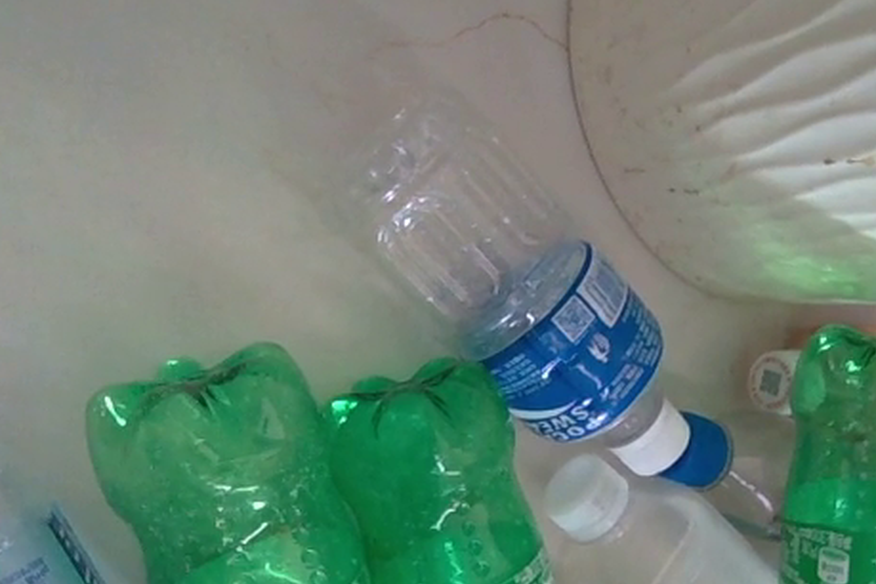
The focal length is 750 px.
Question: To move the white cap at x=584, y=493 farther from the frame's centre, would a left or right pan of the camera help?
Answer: left

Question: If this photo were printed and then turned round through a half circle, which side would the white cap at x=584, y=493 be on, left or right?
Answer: left

